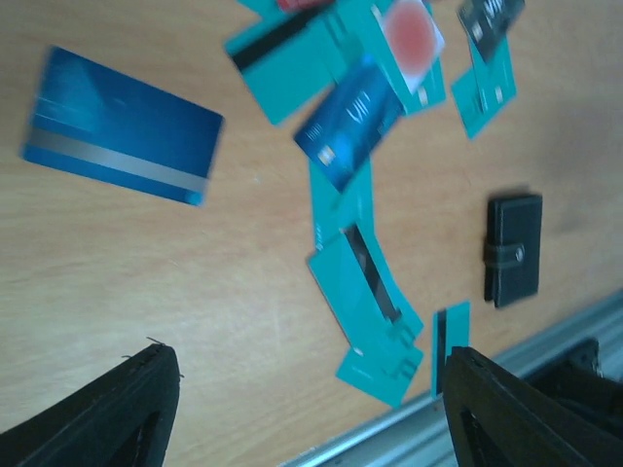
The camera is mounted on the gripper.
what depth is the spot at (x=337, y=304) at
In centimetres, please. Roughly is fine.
28 centimeters.
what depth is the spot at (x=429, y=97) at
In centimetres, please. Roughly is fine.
30 centimeters.
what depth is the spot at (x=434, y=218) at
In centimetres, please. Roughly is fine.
32 centimeters.
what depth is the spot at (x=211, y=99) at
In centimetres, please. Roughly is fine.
21 centimeters.
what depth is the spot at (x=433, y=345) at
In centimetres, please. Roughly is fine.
34 centimeters.
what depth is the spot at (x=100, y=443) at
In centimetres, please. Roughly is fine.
7 centimeters.
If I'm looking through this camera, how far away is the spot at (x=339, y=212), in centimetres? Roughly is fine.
27 centimeters.
